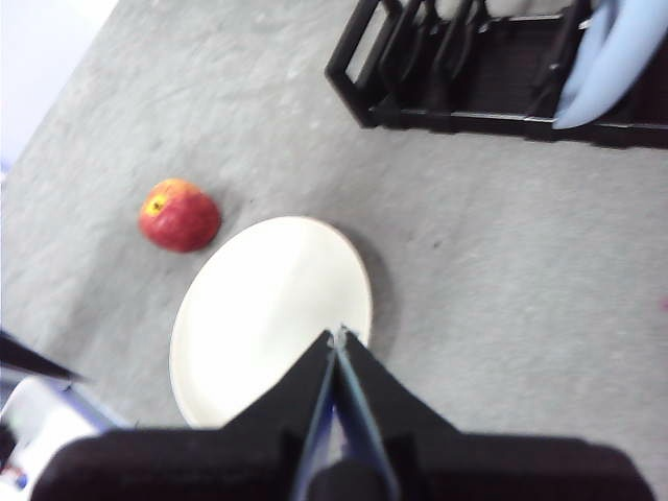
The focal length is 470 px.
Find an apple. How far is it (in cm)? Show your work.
Position in the image: (180, 218)
Endpoints: (146, 200), (214, 234)
Apparent size = √((214 − 146)² + (234 − 200)²) = 76 px
Real size ≈ 7.4 cm
Distance from the camera = focal length × real size ÷ apparent size = 470 × 7.4 ÷ 76 = 45.8 cm
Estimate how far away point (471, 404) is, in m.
0.323
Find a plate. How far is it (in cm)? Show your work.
Position in the image: (288, 281)
Endpoints: (170, 363), (359, 256)
Apparent size = √((359 − 170)² + (363 − 256)²) = 217 px
Real size ≈ 20.3 cm
Distance from the camera = focal length × real size ÷ apparent size = 470 × 20.3 ÷ 217 = 44.0 cm
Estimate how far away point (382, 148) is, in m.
0.450
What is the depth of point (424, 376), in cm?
34.5
